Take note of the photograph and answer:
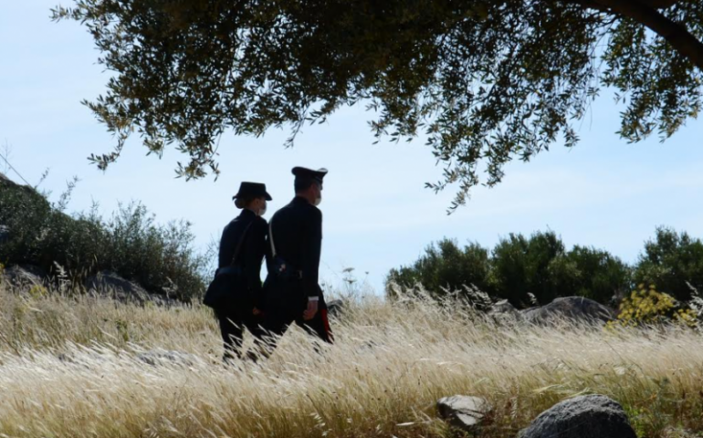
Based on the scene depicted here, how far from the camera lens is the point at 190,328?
14.3 m

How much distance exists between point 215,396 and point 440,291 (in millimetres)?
11222

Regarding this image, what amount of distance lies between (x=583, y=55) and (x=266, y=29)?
14.6 ft

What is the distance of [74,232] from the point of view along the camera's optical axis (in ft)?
63.7

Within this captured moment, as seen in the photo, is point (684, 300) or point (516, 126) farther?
point (684, 300)

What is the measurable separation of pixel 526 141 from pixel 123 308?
339 inches

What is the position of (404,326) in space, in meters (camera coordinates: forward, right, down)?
(12.64, 0.85, 1.70)

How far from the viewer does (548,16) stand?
31.1ft

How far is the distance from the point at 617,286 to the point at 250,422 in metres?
11.9

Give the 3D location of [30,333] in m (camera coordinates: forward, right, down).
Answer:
(12.89, -5.19, 1.85)

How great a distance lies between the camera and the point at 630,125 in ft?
33.4

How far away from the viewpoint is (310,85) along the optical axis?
25.0 feet

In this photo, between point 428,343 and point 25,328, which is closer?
point 428,343

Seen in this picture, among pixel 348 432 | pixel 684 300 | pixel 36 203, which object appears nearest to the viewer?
pixel 348 432

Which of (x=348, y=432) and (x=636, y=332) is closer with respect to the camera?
(x=348, y=432)

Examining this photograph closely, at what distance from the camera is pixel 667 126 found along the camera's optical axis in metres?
10.4

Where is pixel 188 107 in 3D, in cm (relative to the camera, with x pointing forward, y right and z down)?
(768, -157, -108)

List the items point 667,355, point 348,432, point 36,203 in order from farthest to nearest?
point 36,203 > point 667,355 > point 348,432

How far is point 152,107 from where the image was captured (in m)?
7.63

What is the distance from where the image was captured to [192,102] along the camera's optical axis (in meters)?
7.58

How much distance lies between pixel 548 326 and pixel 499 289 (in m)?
5.54

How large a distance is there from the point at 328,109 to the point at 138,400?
3.21 meters

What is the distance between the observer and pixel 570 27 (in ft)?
32.3
